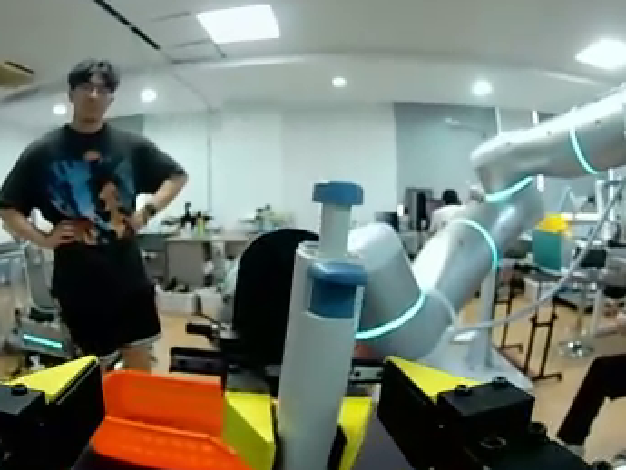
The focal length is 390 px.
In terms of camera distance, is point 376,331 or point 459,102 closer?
point 376,331

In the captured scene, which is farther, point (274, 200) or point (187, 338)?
point (274, 200)

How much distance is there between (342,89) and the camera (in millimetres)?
4627

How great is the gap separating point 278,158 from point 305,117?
708 mm

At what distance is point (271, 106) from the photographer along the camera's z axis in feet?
16.99

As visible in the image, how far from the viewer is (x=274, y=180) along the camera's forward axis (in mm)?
5256

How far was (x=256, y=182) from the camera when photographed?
17.240ft

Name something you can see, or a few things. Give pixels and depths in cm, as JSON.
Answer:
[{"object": "pipette", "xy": [309, 403], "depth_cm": 12.5}]

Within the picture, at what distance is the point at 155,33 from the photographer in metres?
2.80

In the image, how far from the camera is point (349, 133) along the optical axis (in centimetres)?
525.7

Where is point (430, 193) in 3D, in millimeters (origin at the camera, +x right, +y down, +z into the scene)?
(1705, -575, 5338)

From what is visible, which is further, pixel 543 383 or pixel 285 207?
pixel 285 207

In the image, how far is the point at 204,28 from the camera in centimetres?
282.4

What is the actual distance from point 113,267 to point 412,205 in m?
4.51

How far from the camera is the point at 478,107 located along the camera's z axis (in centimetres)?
528.0

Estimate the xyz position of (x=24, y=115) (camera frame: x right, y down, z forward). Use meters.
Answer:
(-4.038, -1.733, 4.169)

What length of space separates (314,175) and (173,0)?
10.713 ft

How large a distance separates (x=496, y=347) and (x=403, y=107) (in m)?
3.68
